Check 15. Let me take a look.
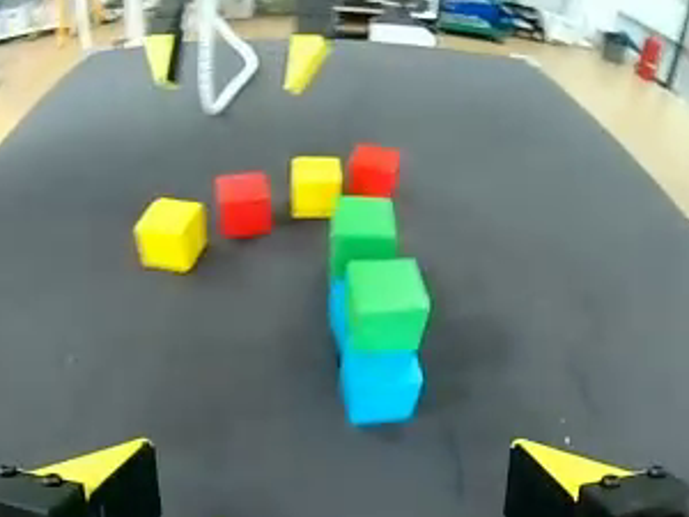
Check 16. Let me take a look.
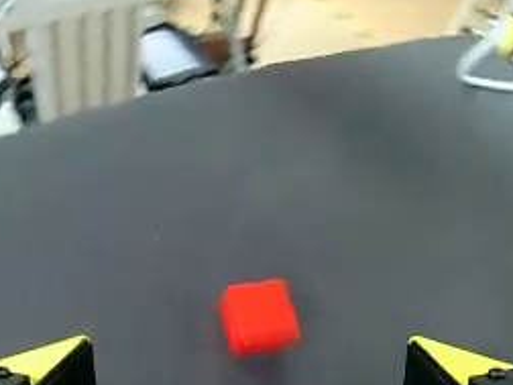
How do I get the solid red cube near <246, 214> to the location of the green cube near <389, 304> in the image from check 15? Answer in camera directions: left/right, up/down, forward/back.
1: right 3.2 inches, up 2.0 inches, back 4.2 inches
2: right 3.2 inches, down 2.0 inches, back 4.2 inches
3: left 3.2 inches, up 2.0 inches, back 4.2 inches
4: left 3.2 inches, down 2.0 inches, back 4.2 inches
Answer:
2
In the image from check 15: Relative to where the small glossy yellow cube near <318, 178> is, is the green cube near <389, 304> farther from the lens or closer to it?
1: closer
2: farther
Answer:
1
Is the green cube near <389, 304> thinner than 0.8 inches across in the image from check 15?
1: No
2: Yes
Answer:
1
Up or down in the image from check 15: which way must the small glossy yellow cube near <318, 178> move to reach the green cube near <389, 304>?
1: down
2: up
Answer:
1
